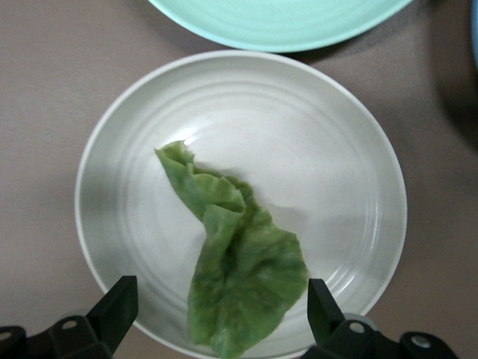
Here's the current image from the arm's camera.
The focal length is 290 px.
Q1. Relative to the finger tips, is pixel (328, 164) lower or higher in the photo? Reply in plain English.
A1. Pixel (328, 164) is higher in the photo.

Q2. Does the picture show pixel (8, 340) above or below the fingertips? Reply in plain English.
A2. In the picture, pixel (8, 340) is below the fingertips.

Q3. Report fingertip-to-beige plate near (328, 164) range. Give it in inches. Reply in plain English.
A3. Estimated at 3.9 in.

